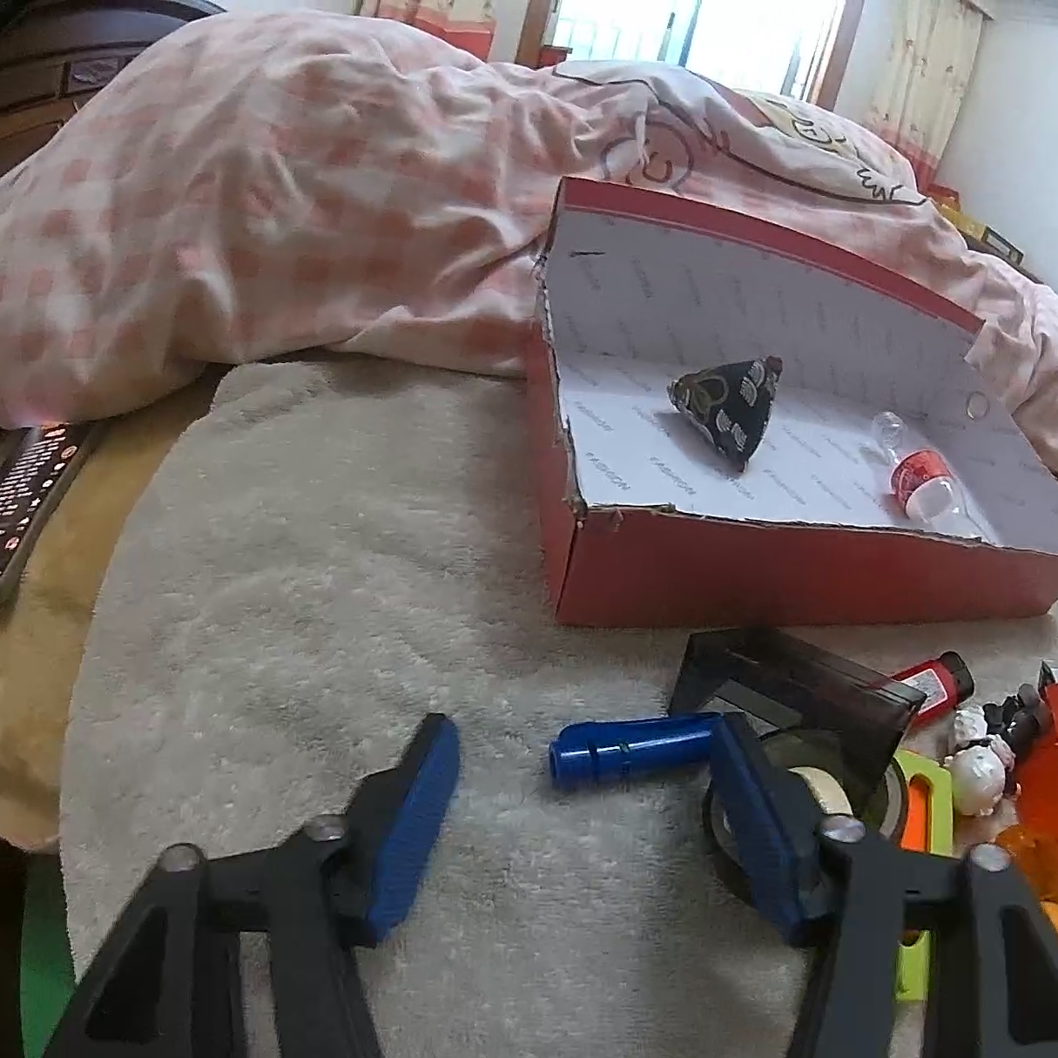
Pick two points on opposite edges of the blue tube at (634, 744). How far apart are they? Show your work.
Real size ≈ 1.5 cm
Endpoints: (631, 720), (638, 778)
Apparent size = √((638 − 631)² + (778 − 720)²) = 58 px
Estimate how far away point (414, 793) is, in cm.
8.8
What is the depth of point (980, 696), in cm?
16.6
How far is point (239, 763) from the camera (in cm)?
10.8
